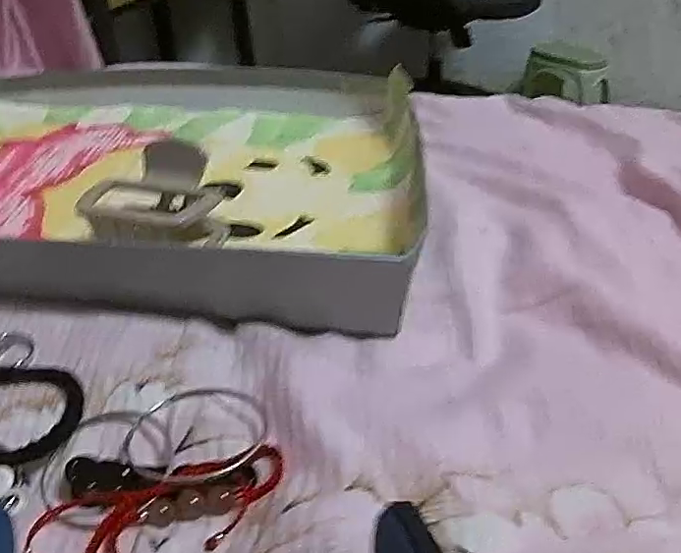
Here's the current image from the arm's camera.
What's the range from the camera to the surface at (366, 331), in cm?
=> 23.0 cm
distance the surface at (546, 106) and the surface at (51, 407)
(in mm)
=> 463 mm
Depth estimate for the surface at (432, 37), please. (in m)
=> 1.700 m
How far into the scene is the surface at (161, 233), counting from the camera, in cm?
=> 22.8 cm
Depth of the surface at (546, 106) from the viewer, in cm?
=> 49.6 cm
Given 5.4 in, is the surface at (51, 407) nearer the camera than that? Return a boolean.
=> false
